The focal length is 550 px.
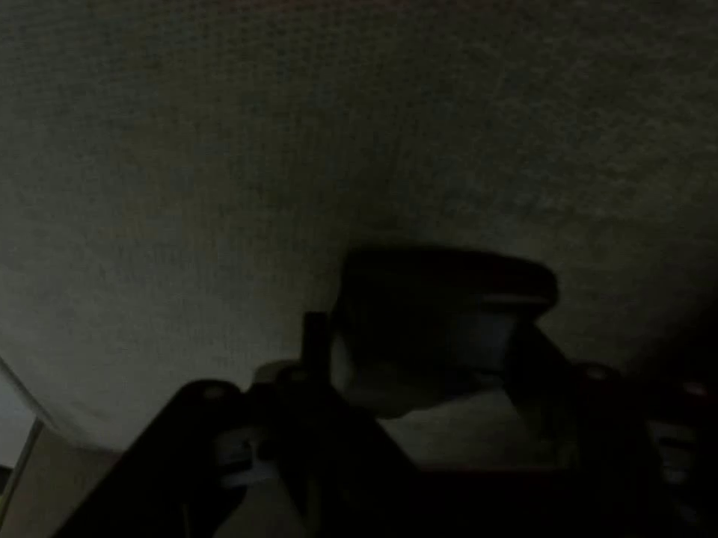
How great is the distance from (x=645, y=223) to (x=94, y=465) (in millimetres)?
459

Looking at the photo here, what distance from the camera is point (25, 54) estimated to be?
16.4cm

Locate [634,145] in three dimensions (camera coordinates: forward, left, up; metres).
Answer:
(0.179, -0.086, 0.039)

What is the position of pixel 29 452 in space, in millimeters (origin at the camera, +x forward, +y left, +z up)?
(464, 292, -163)

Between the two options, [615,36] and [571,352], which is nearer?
[615,36]

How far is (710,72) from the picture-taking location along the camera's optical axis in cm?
16.1

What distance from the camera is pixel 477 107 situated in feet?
0.563

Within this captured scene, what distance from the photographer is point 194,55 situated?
16.1 cm

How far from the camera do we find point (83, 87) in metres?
0.171

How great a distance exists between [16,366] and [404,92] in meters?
0.308

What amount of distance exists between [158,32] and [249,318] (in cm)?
13.8

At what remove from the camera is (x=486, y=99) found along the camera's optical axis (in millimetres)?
169

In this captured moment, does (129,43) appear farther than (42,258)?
No

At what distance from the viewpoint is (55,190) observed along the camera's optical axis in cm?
20.4

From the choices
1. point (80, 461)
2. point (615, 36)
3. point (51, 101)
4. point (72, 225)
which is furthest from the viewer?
point (80, 461)

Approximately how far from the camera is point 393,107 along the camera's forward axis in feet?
0.563

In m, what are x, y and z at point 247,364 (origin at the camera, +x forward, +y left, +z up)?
(0.290, 0.060, -0.051)

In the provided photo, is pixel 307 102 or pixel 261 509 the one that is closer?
pixel 307 102

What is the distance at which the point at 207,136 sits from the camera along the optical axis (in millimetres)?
182

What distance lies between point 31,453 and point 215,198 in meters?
0.401

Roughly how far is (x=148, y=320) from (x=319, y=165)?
13.3 cm

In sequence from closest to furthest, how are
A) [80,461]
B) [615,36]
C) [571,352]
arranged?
[615,36] < [571,352] < [80,461]

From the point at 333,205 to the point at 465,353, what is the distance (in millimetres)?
73
